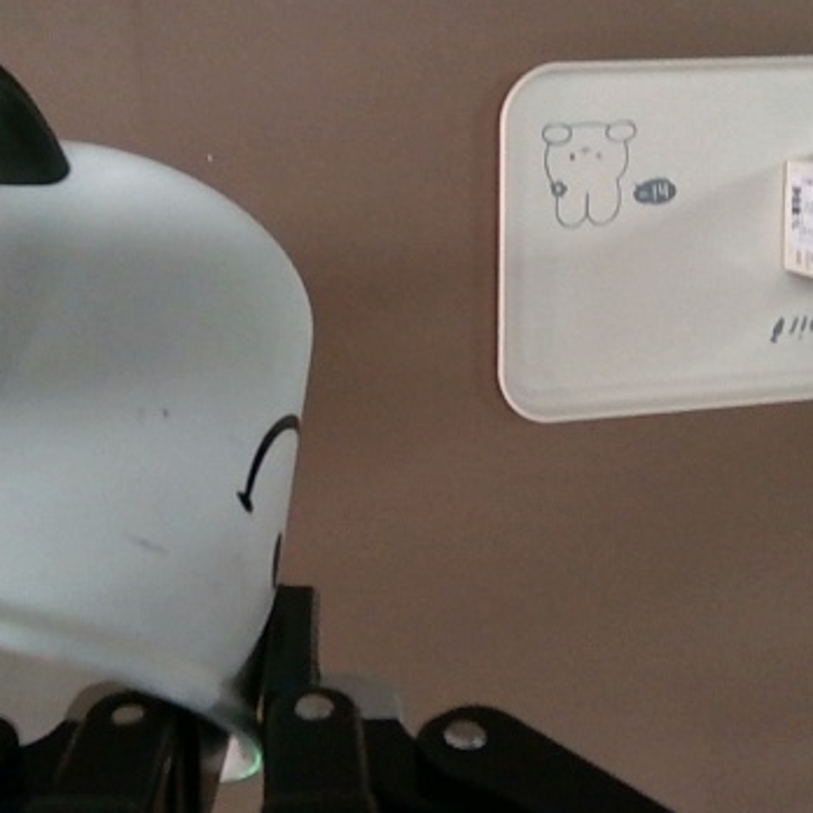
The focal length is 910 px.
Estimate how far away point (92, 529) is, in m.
0.12
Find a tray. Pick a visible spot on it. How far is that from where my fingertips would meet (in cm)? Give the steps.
Where the fingertips would meet: at (252, 640), depth ≈ 16.4 cm
Tray: at (645, 288), depth ≈ 56.7 cm
Forward = object depth − fingertip depth = 56.7 − 16.4 = 40.3 cm
Right of the fingertips ≈ 22.2 cm
Down from the fingertips ≈ -6.8 cm
Straight-line distance = √(forward² + right² + down²) = √(40.3² + 22.2² + (-6.8)²) = 46.5 cm
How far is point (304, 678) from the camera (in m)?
0.13
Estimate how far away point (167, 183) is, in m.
0.15
